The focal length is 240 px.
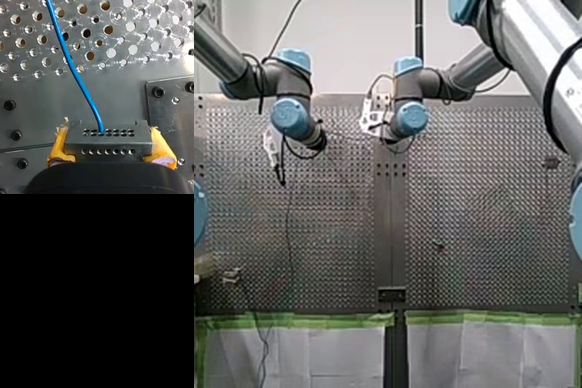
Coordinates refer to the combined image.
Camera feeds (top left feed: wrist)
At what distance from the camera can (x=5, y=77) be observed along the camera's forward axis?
0.232 m

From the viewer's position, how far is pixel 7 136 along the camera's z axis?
9.55 inches

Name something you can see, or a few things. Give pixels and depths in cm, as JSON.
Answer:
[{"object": "boxy grey perforated connector", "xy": [108, 141], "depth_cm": 10.9}]

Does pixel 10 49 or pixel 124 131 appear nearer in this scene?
pixel 124 131

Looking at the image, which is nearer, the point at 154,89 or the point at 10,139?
the point at 154,89

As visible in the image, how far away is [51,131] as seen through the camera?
23.8cm

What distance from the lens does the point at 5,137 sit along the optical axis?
0.243 metres

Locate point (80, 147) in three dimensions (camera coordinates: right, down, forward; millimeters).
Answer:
(-7, 23, 110)

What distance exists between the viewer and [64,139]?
0.392ft

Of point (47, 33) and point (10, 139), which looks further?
point (10, 139)

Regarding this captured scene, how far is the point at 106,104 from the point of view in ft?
0.753

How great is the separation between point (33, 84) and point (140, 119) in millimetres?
106

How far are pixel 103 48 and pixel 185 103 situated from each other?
90 mm

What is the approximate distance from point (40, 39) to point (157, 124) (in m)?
0.132

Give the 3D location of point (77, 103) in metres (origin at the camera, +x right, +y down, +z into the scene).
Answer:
(-0.018, 0.007, 0.231)

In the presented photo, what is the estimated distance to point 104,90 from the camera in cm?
22.7

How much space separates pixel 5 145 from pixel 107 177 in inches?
7.64

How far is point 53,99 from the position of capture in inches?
9.14
